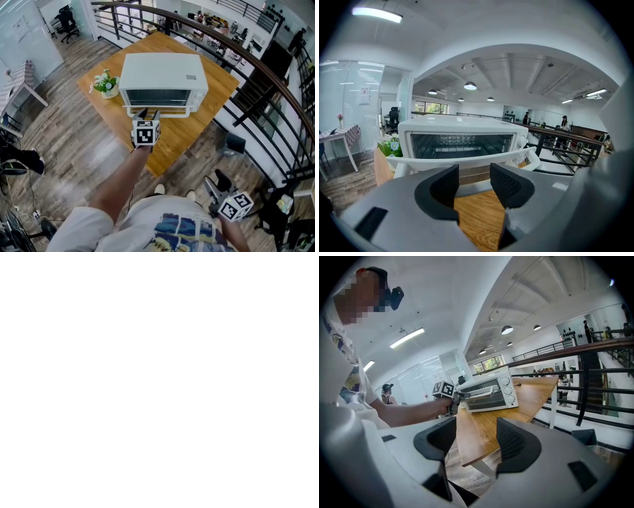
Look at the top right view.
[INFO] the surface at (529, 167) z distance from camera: 13.2 cm
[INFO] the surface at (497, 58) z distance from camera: 228.3 cm
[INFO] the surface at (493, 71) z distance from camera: 321.8 cm
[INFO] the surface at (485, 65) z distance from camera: 286.2 cm
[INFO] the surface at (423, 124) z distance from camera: 14.8 cm
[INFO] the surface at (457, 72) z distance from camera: 347.1 cm
